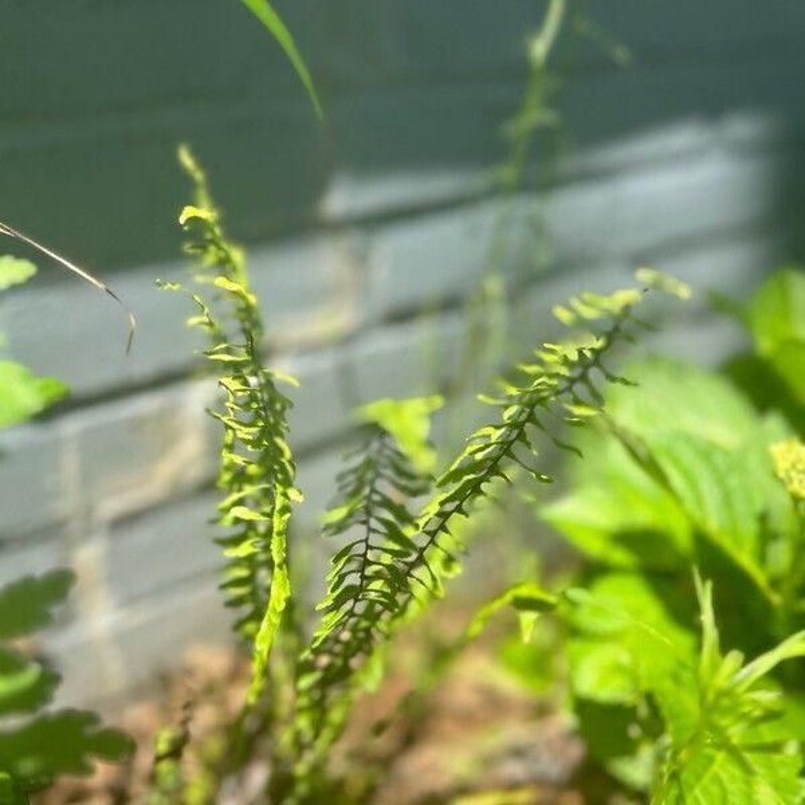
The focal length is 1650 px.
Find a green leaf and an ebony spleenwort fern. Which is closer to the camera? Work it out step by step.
Green leaf: pixel (680, 403), depth ≈ 71.9 cm
Ebony spleenwort fern: pixel (243, 434), depth ≈ 49.8 cm
Compare the depths: 49.8 < 71.9
Closer to the camera: ebony spleenwort fern
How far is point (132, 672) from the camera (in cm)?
75.0
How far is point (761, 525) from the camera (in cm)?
62.4
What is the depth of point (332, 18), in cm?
70.9
